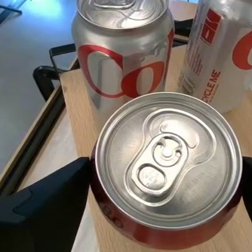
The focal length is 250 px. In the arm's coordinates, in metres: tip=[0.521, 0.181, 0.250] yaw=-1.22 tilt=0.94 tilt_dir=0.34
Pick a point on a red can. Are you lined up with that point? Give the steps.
Red can: pixel (167, 162)
Where the gripper would land if lowered straight down: (154, 169)
Gap right in the picture ≈ 0.004 m
Gap up in the picture ≈ -0.005 m (measured parallel to the ground, though from here the point appears above the landing spot)
Picture right, in the arm's axes = (cos(yaw), sin(yaw)) = (cos(-1.22), sin(-1.22)) = (0.344, -0.939)
Picture up, in the arm's axes = (-sin(yaw), cos(yaw)) = (0.939, 0.344)
Move = gap right × picture right + gap up × picture up = 0.004 × (0.344, -0.939) + (-0.005) × (0.939, 0.344) = (-0.003, -0.005) m
New position = tip + move = (0.521, 0.181) + (-0.003, -0.005) = (0.518, 0.176) m
Distance to move = √((-0.003)² + (-0.005)²) = 0.006 m
Lined up (within 0.02 m)? 0.006 < 0.02, so yes
